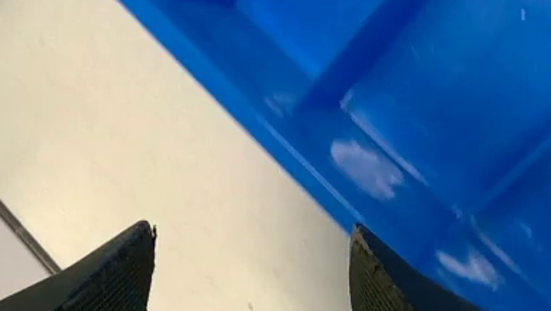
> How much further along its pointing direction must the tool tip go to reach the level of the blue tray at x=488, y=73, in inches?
4.5 in.
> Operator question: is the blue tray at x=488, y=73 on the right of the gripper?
Yep.
